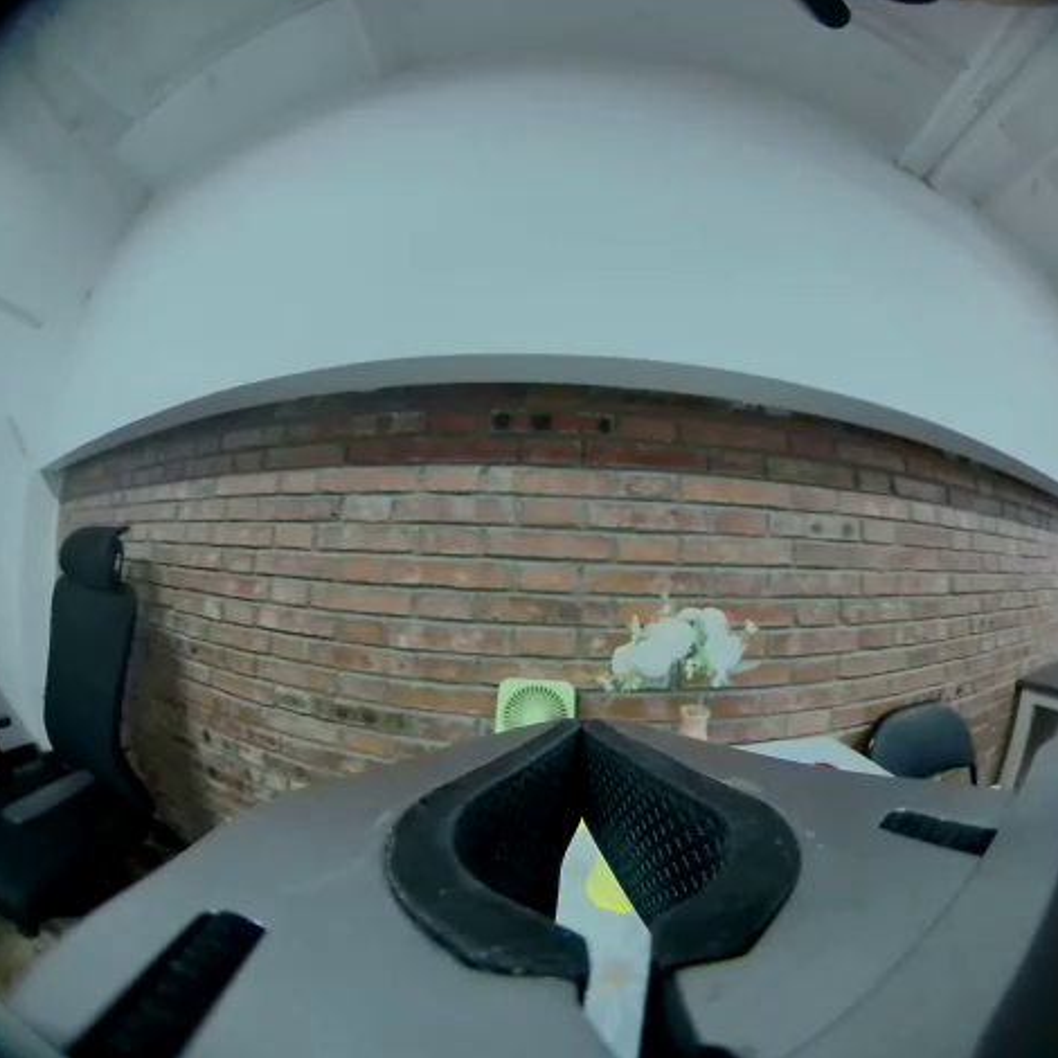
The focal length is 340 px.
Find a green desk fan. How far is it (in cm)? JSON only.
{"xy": [525, 701], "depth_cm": 55.4}
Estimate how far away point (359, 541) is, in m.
0.60
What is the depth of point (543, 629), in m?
0.60
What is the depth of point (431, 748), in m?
0.58
